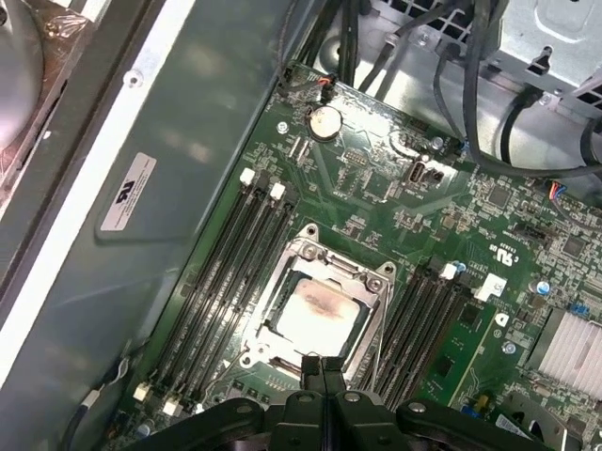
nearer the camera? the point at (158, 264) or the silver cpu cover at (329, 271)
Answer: point at (158, 264)
